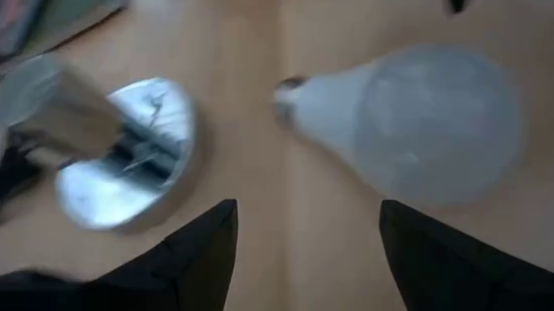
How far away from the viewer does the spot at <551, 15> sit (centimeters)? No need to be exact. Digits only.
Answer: 17
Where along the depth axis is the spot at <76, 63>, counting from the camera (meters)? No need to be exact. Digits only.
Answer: 0.30
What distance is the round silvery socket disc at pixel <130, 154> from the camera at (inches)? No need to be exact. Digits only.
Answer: 7
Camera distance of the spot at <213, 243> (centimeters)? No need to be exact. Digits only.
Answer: 8
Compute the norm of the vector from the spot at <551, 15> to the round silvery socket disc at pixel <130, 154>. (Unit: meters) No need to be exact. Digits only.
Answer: 0.24
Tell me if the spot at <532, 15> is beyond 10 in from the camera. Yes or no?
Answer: no
